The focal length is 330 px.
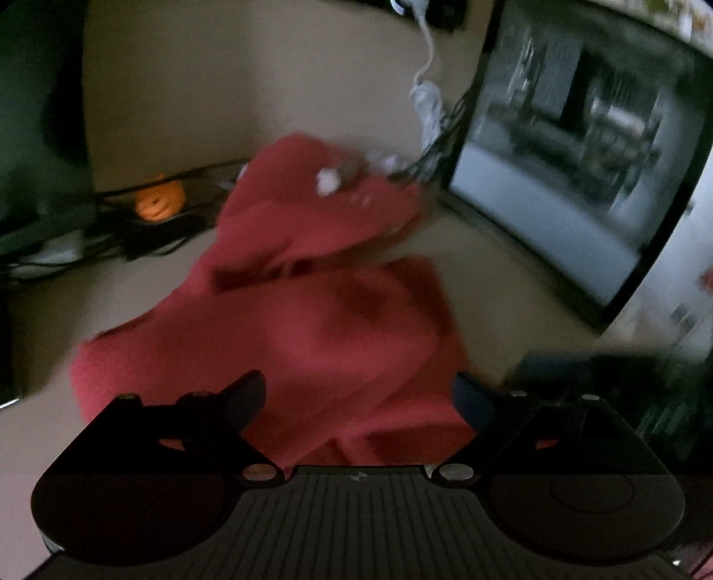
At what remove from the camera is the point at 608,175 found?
0.301 metres

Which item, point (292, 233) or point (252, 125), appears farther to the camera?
point (252, 125)

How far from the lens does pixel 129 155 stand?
273mm

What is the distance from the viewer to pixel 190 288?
0.719 feet

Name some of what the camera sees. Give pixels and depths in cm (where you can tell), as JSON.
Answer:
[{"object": "beige desk", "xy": [513, 286], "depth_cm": 35.6}, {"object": "dark monitor", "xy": [41, 111]}, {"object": "red hooded garment", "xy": [312, 321]}]

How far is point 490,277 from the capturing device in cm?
36.0

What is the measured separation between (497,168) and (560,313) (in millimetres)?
213

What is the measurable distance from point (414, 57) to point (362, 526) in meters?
0.506

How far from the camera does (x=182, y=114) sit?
0.285 m

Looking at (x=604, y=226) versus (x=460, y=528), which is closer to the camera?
(x=460, y=528)

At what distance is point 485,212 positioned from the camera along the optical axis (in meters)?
0.441

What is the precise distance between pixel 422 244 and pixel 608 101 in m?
0.313

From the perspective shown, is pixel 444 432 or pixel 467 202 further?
pixel 467 202

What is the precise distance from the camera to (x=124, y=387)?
0.160 metres

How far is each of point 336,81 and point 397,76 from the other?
0.315 ft

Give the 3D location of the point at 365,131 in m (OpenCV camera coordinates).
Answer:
(0.006, -0.222, 0.433)

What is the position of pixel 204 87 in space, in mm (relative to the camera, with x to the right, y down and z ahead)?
(-170, -217, 280)

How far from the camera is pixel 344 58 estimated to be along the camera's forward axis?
342mm
